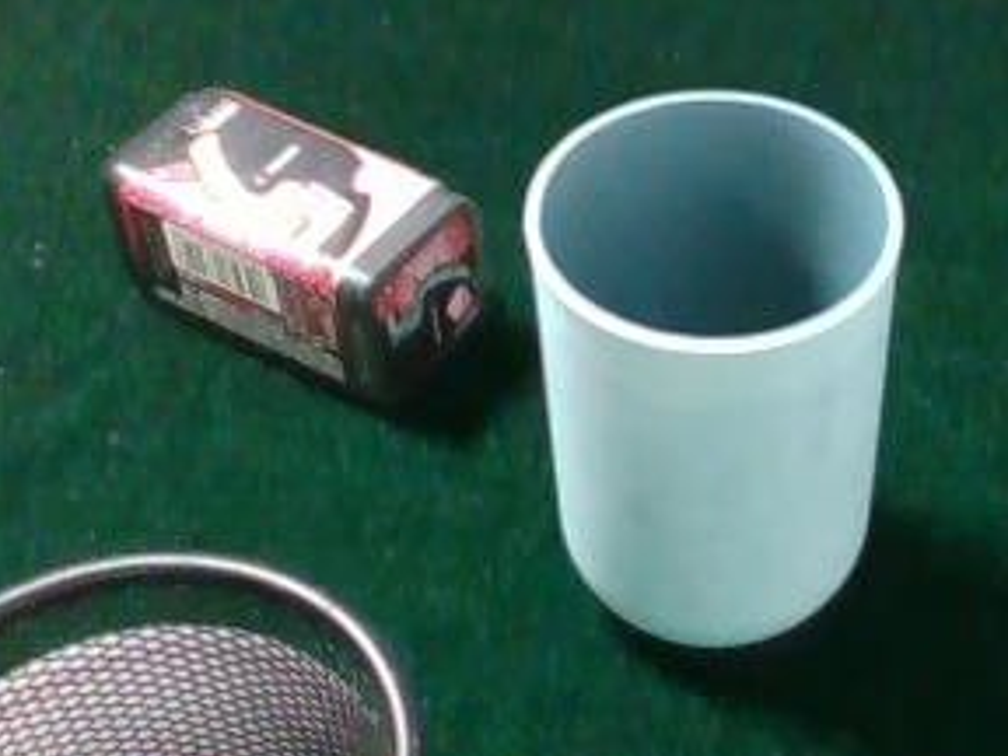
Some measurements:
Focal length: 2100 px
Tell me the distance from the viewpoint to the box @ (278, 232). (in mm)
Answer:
482 mm.
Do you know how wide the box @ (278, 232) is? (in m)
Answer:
0.05 m.
